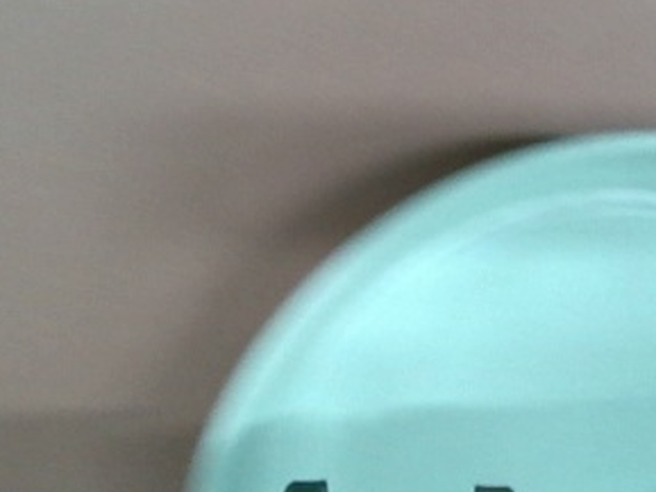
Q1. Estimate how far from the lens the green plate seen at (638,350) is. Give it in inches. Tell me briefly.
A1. Estimated at 8.4 inches.

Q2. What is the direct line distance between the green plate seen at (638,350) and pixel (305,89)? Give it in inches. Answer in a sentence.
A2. It's about 4.1 inches.

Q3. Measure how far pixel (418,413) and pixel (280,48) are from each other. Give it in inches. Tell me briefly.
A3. Approximately 3.6 inches.

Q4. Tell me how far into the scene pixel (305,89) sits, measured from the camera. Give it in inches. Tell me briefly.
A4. 7.8 inches, roughly.

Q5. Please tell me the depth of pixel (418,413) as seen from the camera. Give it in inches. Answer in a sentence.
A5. Its depth is about 8.4 inches.

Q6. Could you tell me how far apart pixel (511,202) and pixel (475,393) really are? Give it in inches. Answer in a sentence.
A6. I get 2.0 inches.

